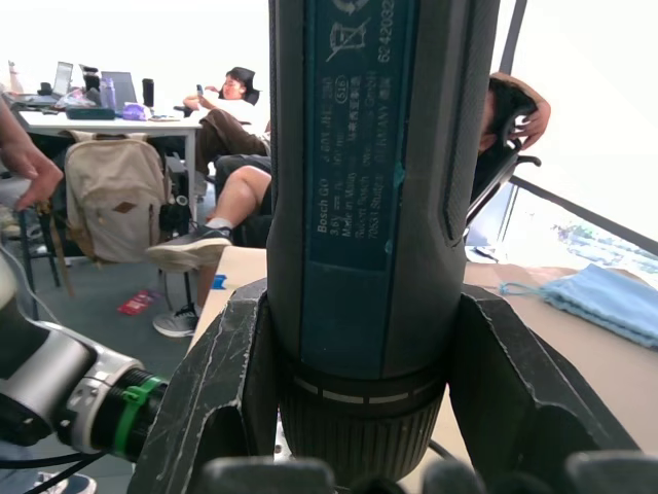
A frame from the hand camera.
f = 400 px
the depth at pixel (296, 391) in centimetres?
8.0
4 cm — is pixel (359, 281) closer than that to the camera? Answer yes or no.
No.
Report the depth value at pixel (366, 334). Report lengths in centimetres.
6.9
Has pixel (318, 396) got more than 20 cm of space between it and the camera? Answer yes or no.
No.
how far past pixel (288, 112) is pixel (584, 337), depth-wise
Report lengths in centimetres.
49.8
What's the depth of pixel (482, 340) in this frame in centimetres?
6.9
